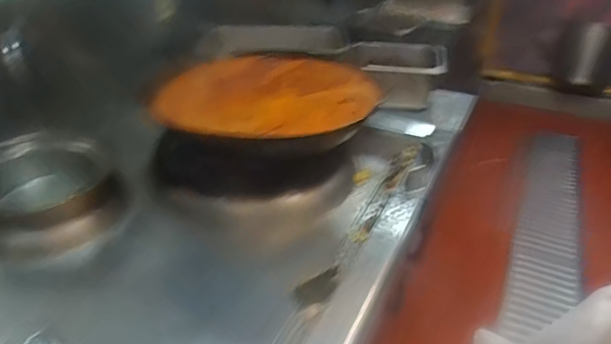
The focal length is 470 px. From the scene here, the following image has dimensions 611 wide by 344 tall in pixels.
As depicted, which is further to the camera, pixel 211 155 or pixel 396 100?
pixel 396 100

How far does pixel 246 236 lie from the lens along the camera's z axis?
3.309 ft

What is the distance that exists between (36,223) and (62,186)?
0.15 m

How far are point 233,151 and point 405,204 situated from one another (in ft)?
1.31

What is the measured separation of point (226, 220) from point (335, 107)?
0.34 m

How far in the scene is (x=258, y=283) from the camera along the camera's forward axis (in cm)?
99.4

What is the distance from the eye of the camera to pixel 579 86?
8.342 feet

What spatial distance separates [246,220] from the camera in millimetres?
1011

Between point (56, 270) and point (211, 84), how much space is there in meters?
0.53

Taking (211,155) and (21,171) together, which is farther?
(21,171)

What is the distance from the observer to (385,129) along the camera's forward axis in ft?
4.58

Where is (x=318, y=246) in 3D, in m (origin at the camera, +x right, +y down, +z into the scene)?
(0.028, 0.161, 1.014)

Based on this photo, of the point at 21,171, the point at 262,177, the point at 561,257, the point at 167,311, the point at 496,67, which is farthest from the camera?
the point at 496,67

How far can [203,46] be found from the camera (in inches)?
62.11

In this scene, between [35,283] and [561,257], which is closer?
[35,283]

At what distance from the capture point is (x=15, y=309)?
2.991 feet

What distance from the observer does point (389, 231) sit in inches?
39.34

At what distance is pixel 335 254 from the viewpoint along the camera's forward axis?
1.01m

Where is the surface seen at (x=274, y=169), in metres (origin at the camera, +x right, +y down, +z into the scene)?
(-0.070, -0.006, 1.049)

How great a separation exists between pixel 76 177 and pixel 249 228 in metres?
0.45

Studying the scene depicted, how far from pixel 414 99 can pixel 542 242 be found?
112.3cm

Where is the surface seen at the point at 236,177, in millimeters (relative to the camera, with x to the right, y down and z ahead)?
(-157, 13, 1063)

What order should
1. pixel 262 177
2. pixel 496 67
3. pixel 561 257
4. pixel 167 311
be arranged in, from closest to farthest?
pixel 167 311 < pixel 262 177 < pixel 561 257 < pixel 496 67
